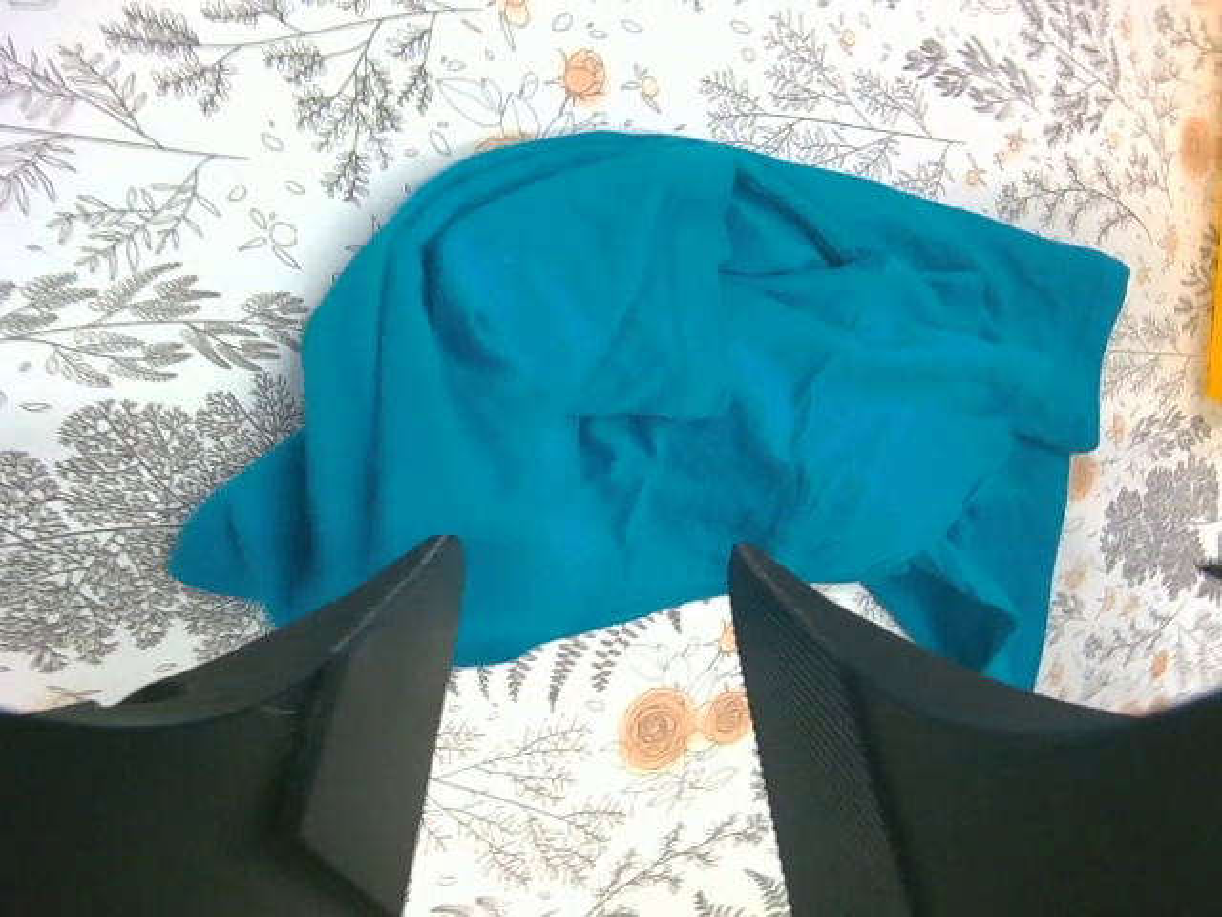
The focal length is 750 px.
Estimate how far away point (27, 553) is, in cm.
22.3
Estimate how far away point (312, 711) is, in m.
0.08
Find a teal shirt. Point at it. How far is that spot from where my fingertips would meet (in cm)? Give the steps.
Where the fingertips would meet: pixel (589, 556), depth ≈ 14.9 cm
Teal shirt: pixel (617, 358), depth ≈ 27.8 cm
Ahead = object depth − fingertip depth = 27.8 − 14.9 = 12.9 cm
Right of the fingertips ≈ 0.9 cm
Down from the fingertips ≈ -5.8 cm
Straight-line distance = √(ahead² + right² + down²) = √(12.9² + 0.9² + (-5.8)²) = 14.2 cm
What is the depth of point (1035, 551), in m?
0.46
